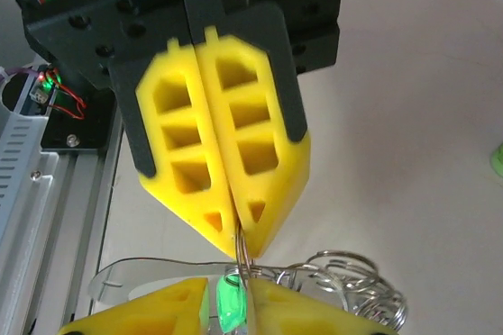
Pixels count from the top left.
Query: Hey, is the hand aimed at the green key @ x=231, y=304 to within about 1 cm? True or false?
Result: false
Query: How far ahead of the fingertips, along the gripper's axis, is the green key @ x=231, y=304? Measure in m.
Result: 0.017
